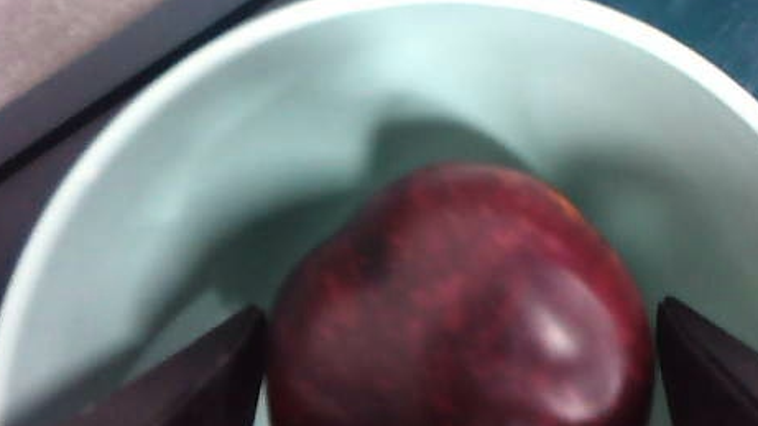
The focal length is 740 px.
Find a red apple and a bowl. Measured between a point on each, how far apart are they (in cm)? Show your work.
Red apple: at (461, 347), depth ≈ 9.4 cm
Bowl: at (245, 155), depth ≈ 12.6 cm
Gap across the image ≈ 4.4 cm
Depth gap = 12.6 - 9.4 = 3.2 cm
Distance = √(gap across the image² + depth gap²) = √(4.4² + 3.2²) = 5.4 cm
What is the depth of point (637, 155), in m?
0.136
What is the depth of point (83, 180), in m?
0.092
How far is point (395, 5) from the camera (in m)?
0.111
